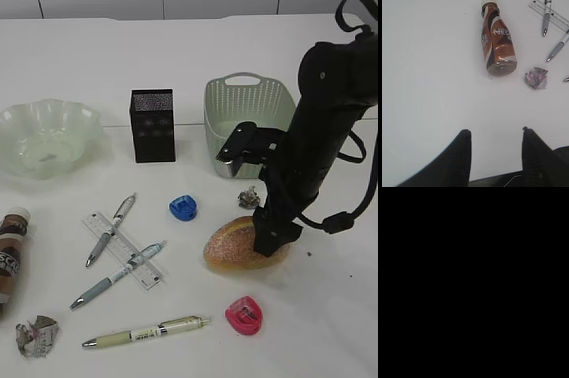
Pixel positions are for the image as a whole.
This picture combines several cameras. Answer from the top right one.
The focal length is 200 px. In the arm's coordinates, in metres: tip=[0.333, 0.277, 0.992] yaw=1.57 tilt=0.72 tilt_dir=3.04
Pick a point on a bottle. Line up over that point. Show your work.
Bottle: at (497, 40)
Going straight down, the gripper lands at: (482, 156)
Offset right in the picture ≈ 0.019 m
Offset up in the picture ≈ 0.191 m
Picture right, in the arm's axes = (cos(yaw), sin(yaw)) = (cos(1.57), sin(1.57)) = (0.001, 1.000)
Picture up, in the arm's axes = (-sin(yaw), cos(yaw)) = (-1.000, 0.001)
Move = offset right · picture right + offset up · picture up = 0.019 · (0.001, 1.000) + 0.191 · (-1.000, 0.001) = (-0.191, 0.019) m
New position = tip + move = (0.333, 0.277) + (-0.191, 0.019) = (0.142, 0.296) m
Distance to move = √((-0.191)² + 0.019²) = 0.192 m
Lined up already (within 0.02 m)? 0.192 ≥ 0.02, so no
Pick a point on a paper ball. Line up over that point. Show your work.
Paper ball: at (537, 78)
Going straight down, the gripper lands at: (482, 156)
Offset right in the picture ≈ 0.097 m
Offset up in the picture ≈ 0.140 m
Picture right, in the arm's axes = (cos(yaw), sin(yaw)) = (cos(1.57), sin(1.57)) = (0.001, 1.000)
Picture up, in the arm's axes = (-sin(yaw), cos(yaw)) = (-1.000, 0.001)
Move = offset right · picture right + offset up · picture up = 0.097 · (0.001, 1.000) + 0.140 · (-1.000, 0.001) = (-0.140, 0.097) m
New position = tip + move = (0.333, 0.277) + (-0.140, 0.097) = (0.193, 0.374) m
Distance to move = √((-0.140)² + 0.097²) = 0.170 m
Lined up already (within 0.02 m)? 0.170 ≥ 0.02, so no
